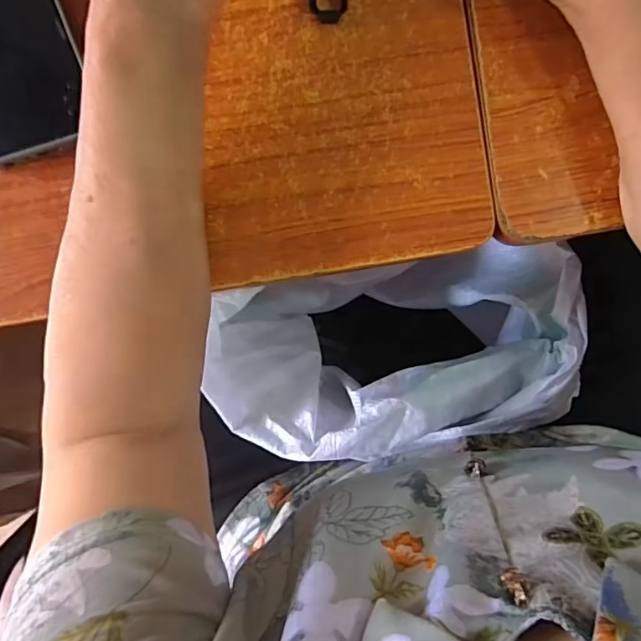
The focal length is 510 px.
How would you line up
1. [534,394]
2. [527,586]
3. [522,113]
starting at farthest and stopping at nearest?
[534,394] > [522,113] > [527,586]

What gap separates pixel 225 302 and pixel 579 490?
27.1 cm

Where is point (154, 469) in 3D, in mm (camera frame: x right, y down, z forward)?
(-85, 79, 284)

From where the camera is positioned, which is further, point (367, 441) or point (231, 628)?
point (367, 441)

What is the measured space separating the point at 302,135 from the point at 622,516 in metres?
0.270

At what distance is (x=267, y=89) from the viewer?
30.9 cm

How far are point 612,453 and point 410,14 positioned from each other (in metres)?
0.286

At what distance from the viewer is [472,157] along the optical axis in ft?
0.989

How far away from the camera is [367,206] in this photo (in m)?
0.307

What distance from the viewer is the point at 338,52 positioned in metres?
0.304

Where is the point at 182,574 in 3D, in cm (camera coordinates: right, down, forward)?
(-5.7, 10.9, 22.7)

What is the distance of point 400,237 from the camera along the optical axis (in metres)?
0.307

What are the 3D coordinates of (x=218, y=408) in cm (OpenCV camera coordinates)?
(-7.7, 7.0, 41.6)

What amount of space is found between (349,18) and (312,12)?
2.2 cm

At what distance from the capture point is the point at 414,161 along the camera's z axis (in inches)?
11.98

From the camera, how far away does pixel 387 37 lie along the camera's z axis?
11.82 inches

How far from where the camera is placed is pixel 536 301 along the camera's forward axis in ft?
1.282

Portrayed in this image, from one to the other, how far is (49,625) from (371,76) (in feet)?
1.007

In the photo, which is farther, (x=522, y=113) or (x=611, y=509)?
(x=522, y=113)

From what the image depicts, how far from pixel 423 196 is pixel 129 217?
0.533 ft

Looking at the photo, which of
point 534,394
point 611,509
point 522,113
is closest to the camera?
point 611,509

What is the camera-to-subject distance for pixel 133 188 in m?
0.260

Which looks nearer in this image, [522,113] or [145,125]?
[145,125]
